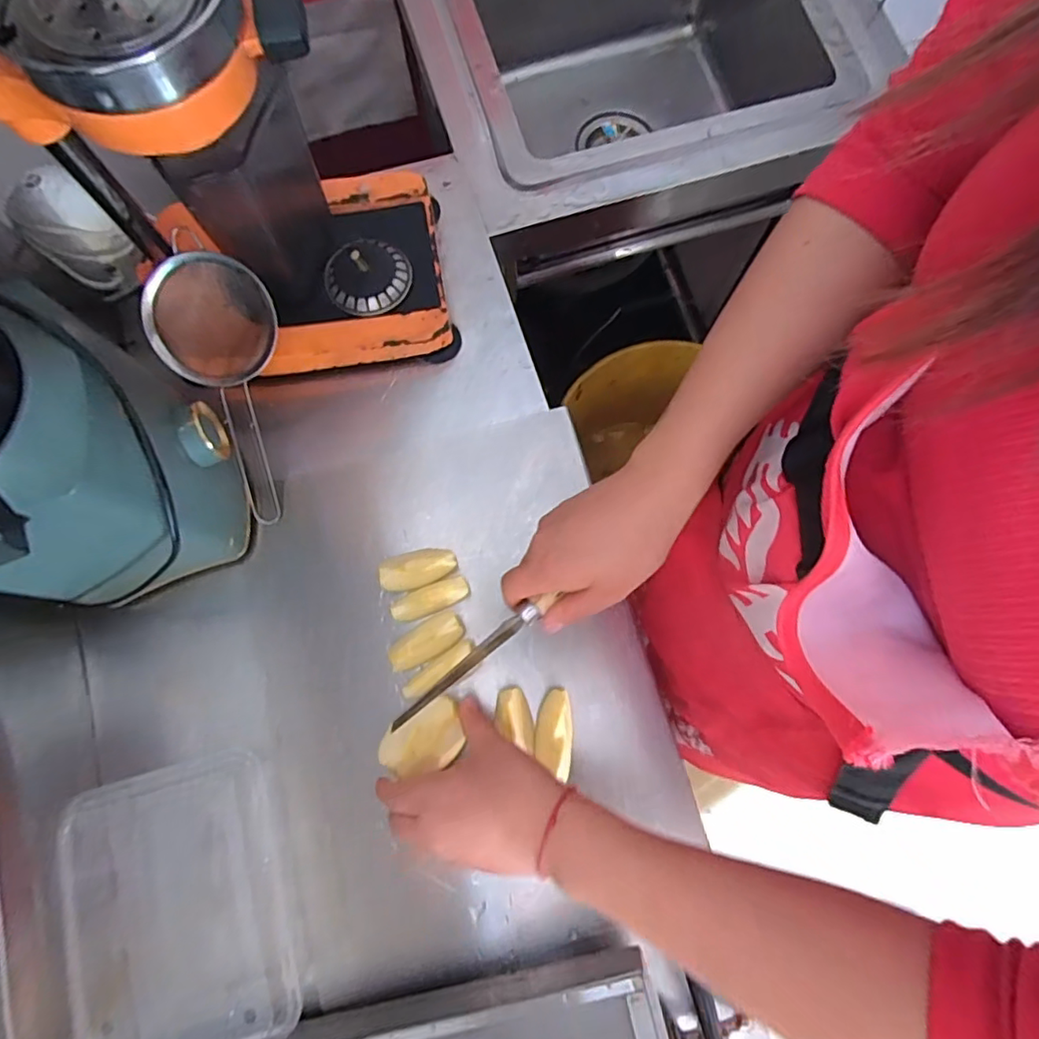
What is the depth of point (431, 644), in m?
0.432
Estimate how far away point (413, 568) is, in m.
0.442
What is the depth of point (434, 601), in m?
0.442
